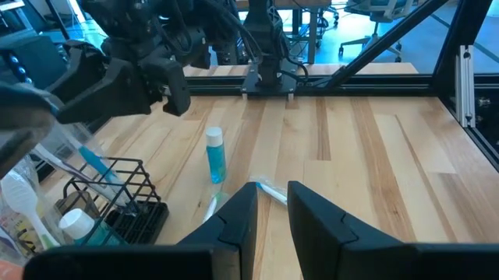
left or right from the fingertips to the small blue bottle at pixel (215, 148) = left
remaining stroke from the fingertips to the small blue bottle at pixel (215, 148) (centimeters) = 23.4
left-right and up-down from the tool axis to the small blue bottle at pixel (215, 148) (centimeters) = 6.1 left; 7.4 down
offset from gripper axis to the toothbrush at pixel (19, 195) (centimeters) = 16.0 left; 3.2 down
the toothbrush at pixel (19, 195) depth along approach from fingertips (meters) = 0.043
